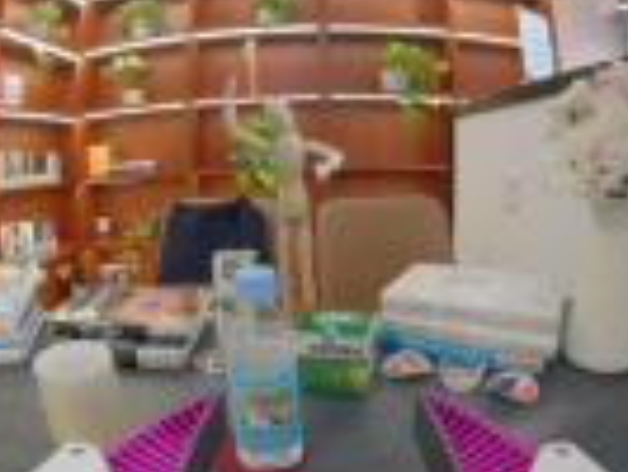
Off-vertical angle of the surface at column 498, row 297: 87 deg
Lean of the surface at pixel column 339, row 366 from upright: 0 deg
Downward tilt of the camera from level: 11 deg
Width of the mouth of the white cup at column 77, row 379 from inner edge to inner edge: 7.5 centimetres
